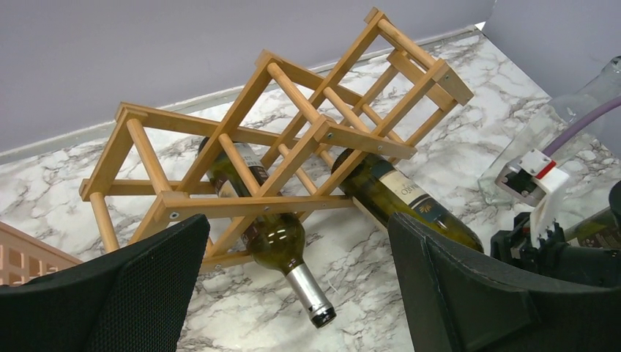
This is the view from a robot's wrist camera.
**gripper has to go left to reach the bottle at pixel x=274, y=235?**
Yep.

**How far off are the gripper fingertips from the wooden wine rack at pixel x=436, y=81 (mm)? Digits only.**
262

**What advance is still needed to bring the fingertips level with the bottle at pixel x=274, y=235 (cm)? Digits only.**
10.9

